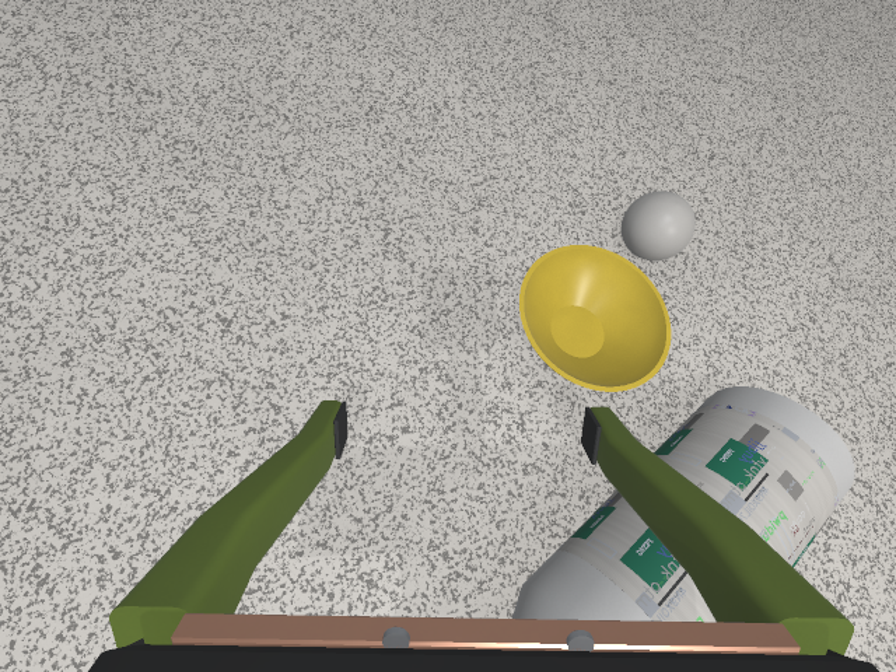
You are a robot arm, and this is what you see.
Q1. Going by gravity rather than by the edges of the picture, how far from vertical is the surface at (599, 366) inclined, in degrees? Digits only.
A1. 51

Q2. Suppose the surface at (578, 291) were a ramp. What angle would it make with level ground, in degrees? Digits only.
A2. 38

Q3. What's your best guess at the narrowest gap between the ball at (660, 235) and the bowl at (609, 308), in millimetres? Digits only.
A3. 19

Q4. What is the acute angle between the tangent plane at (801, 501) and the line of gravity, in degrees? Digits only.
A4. 77

